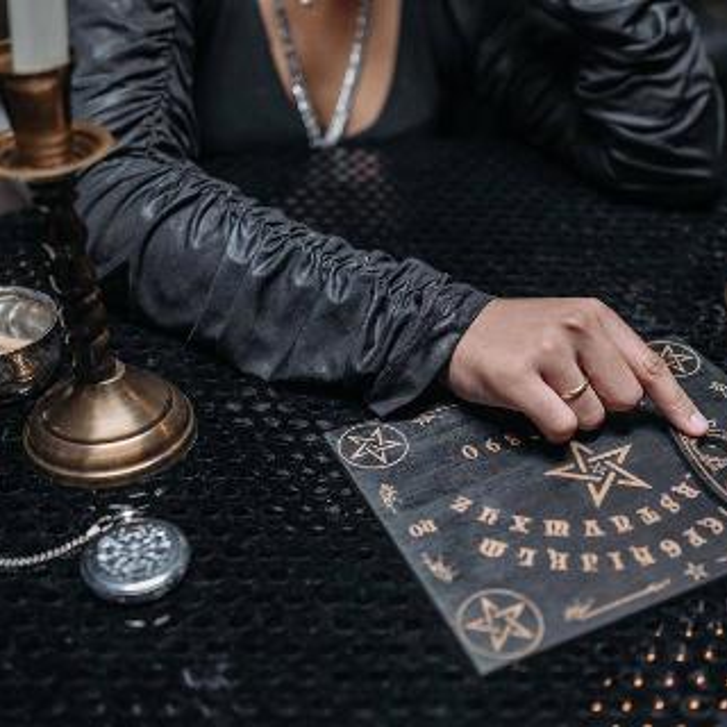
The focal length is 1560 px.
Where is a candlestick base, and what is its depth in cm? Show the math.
Pixel: (110, 428)
Edge pixels: (26, 441), (194, 416)
Size in the image = √((194 − 26)² + (441 − 416)²) = 170 px
Real size ≈ 9.3 cm
Distance from the camera = focal length × real size ÷ size in the image = 1560 × 9.3 ÷ 170 = 85.3 cm
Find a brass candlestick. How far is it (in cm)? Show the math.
Pixel: (98, 387)
Edge pixels: (7, 42), (126, 482)
Size in the image = √((126 − 7)² + (482 − 42)²) = 456 px
Real size ≈ 24.6 cm
Distance from the camera = focal length × real size ÷ size in the image = 1560 × 24.6 ÷ 456 = 84.2 cm
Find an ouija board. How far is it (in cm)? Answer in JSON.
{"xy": [591, 510], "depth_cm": 82.7}
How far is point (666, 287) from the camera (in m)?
1.03
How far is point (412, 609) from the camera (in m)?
0.78
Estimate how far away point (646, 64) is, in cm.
114.5
